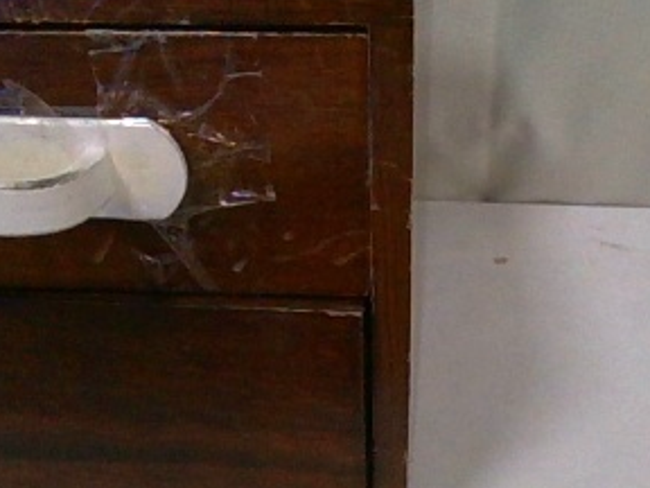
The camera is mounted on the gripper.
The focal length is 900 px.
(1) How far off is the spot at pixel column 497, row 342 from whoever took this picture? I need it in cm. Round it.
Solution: 50 centimeters
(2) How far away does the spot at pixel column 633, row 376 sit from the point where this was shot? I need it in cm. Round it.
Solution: 47 centimeters
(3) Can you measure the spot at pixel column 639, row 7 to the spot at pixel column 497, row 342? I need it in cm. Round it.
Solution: 24 centimeters
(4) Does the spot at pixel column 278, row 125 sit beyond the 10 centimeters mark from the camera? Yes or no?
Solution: yes
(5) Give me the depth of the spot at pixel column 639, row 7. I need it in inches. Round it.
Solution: 23 inches
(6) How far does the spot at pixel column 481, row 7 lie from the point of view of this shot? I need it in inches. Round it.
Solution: 23 inches
